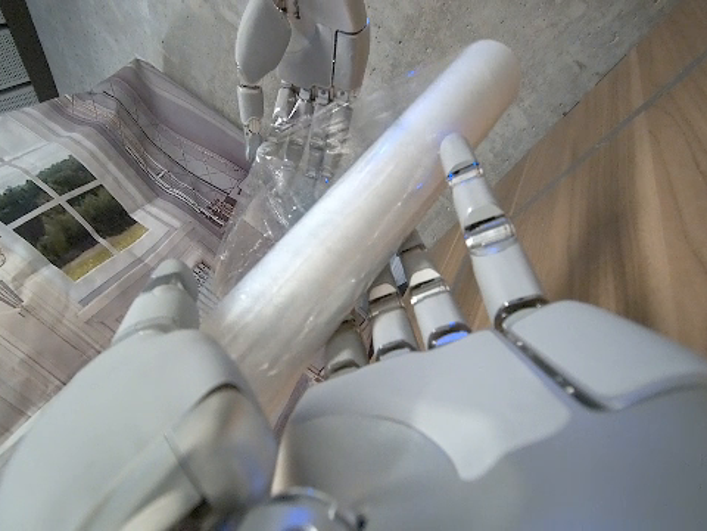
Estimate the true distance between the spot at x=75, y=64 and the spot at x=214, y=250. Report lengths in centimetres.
105.8
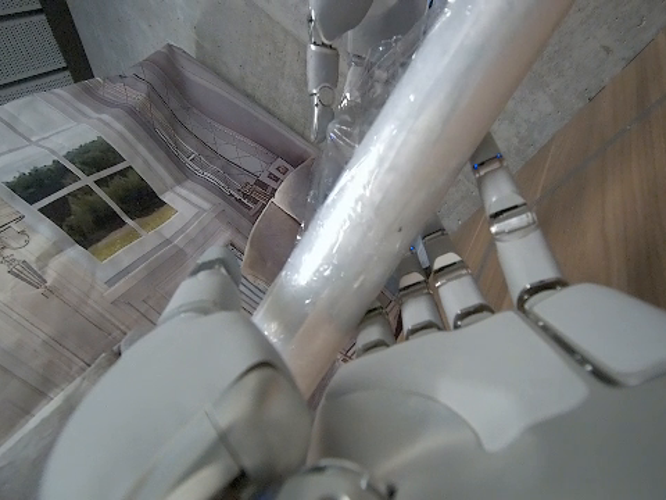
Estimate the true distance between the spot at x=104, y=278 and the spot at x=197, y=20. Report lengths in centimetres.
72.8
